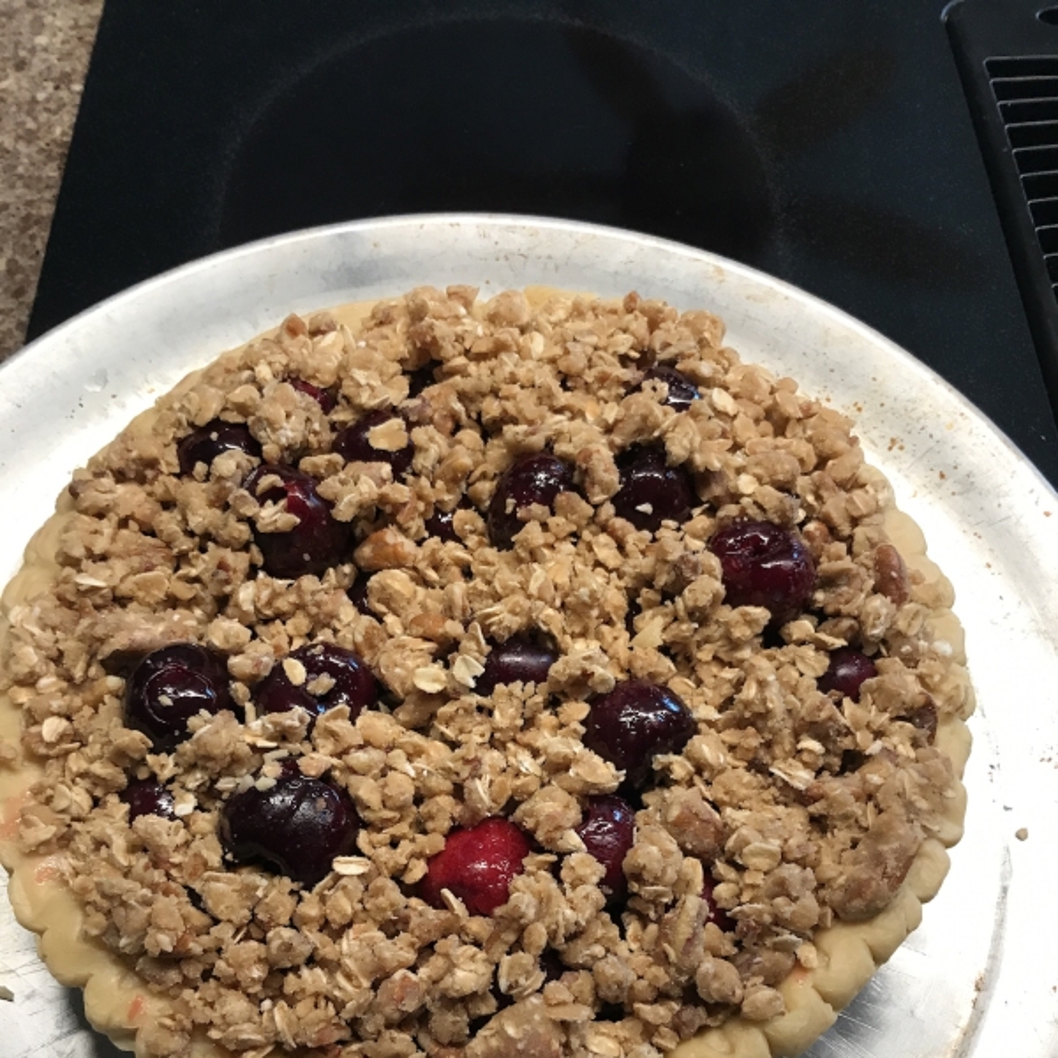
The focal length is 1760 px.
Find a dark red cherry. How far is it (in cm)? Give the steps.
Location: (291, 826)
Opposite edges: (221, 826), (358, 826)
Apparent size = 358 - 221 = 137 px
Actual size ≈ 2.6 cm
Depth = focal length × actual size / apparent size = 1760 × 2.6 / 137 = 33.4 cm
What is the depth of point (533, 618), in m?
0.355
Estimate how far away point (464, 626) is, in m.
0.359
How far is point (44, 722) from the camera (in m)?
0.355
